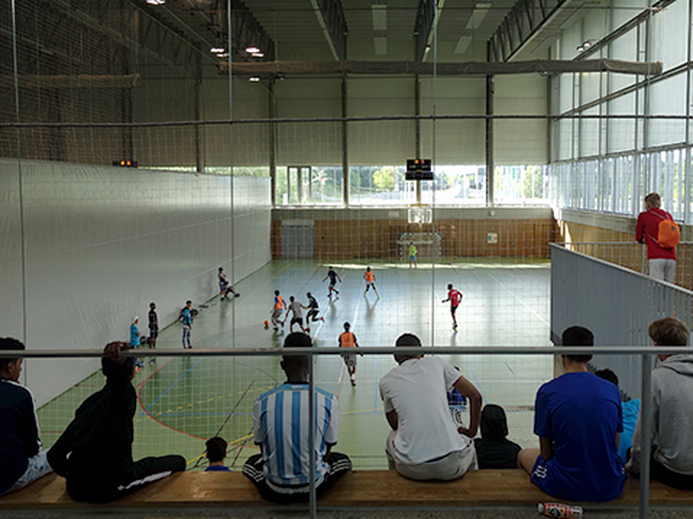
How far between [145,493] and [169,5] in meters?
19.2

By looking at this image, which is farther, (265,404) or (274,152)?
(274,152)

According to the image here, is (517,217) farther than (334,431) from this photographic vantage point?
Yes

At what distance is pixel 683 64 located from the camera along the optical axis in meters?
18.4

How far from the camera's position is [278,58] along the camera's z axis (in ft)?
86.3

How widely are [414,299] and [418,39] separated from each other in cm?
1183

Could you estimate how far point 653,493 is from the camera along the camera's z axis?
3.38 meters

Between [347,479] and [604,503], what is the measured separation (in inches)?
51.9

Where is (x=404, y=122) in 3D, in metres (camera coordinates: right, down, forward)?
(2.63, -6.24, 30.68)

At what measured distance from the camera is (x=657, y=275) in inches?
343

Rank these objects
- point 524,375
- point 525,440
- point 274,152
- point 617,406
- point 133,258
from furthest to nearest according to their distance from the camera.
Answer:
point 274,152, point 133,258, point 524,375, point 525,440, point 617,406

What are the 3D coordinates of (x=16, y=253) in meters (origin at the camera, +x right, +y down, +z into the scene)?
(-5.09, -0.09, 10.74)

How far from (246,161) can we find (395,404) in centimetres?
2328

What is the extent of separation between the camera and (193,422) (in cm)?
1109

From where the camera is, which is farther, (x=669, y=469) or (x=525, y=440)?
(x=525, y=440)

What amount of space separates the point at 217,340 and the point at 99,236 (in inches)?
154

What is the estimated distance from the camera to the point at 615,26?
22.9 meters

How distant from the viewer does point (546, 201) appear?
30.8m

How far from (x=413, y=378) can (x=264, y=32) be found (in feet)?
71.3

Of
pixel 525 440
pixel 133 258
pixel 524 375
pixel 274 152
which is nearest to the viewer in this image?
pixel 525 440

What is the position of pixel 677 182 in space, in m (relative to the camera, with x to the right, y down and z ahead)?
(9.34, -2.16, 18.68)

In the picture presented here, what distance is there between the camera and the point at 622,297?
8218 millimetres

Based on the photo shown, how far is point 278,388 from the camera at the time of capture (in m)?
3.43
